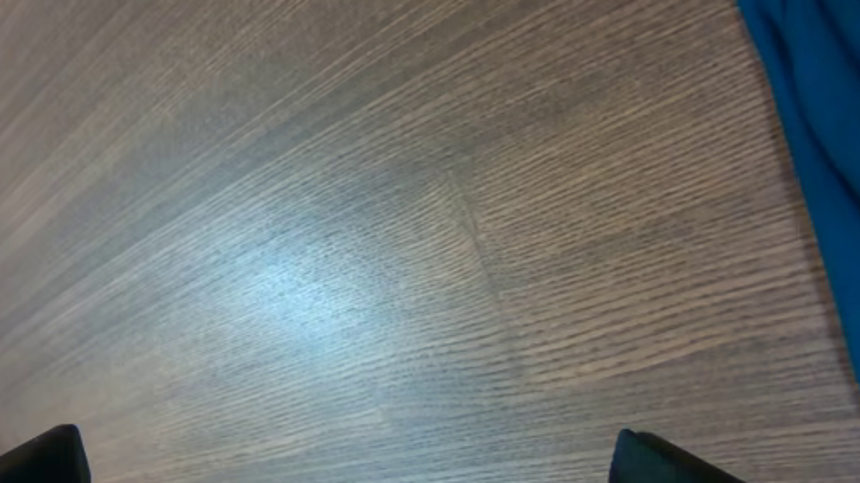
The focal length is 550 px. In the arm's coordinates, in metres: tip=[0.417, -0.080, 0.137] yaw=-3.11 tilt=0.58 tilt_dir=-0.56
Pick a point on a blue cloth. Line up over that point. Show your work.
Blue cloth: at (822, 0)
Where the gripper would land: (536, 303)
Offset right in the picture ≈ 0.080 m
Offset up in the picture ≈ 0.101 m
Picture right, in the arm's axes = (cos(yaw), sin(yaw)) = (cos(-3.11), sin(-3.11)) = (-1.000, -0.032)
Picture up, in the arm's axes = (-sin(yaw), cos(yaw)) = (0.032, -1.000)
Move = offset right · picture right + offset up · picture up = 0.080 · (-1.000, -0.032) + 0.101 · (0.032, -1.000) = (-0.077, -0.104) m
Goal = tip + move = (0.417, -0.080) + (-0.077, -0.104) = (0.340, -0.184) m
Distance to move = √((-0.077)² + (-0.104)²) = 0.129 m
Lined up already (within 0.02 m)? 0.129 ≥ 0.02, so no
